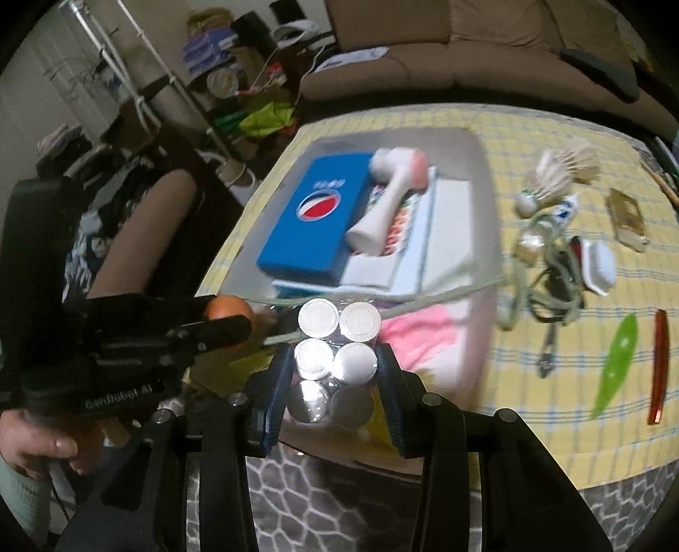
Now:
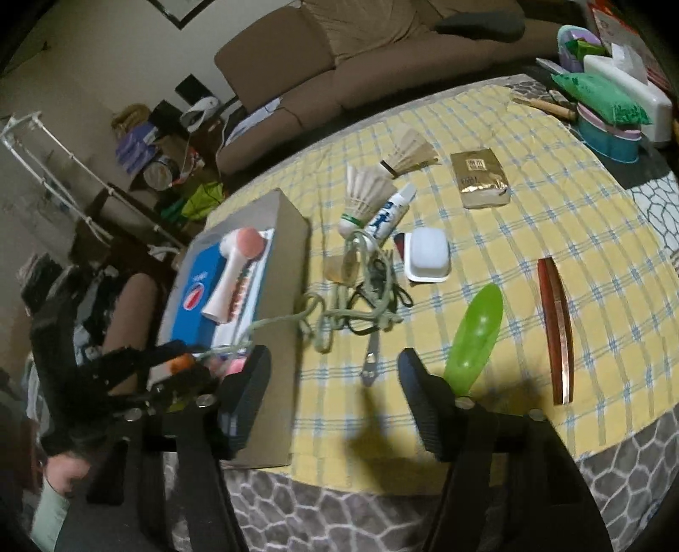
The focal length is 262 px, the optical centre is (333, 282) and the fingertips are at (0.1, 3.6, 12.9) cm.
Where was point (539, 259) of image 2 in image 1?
[658, 309]
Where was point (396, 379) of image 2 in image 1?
[572, 376]
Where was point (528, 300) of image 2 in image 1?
[649, 337]
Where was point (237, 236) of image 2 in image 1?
[413, 156]
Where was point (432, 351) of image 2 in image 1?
[594, 356]
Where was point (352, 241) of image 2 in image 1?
[539, 222]
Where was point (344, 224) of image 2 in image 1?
[527, 201]
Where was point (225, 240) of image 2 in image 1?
[384, 154]
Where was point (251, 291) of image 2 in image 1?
[415, 228]
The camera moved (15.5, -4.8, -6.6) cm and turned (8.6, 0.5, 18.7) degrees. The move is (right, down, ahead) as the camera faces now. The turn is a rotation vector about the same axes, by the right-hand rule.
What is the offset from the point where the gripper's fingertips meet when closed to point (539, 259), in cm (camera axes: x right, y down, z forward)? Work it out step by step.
Match in image 1: (658, 309)
Lens distortion: too large to triangulate
Estimated depth ≈ 16.7 cm
Right of the camera ≈ 17.1 cm
Down from the camera ≈ -1.9 cm
Offset = (right, down, depth) - fingertips = (17.1, -1.9, 16.7) - (0.1, 3.6, 12.9) = (17.0, -5.5, 3.8) cm
Between the fingers? no
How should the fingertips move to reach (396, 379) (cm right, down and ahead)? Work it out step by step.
Match in image 1: (572, 376)
Lens distortion: too large to triangulate
Estimated depth ≈ 19.6 cm
Right of the camera ≈ 5.1 cm
Down from the camera ≈ 7.8 cm
Offset = (right, down, depth) - fingertips = (5.1, 7.8, 19.6) - (0.1, 3.6, 12.9) = (5.0, 4.2, 6.7) cm
Between the fingers? no
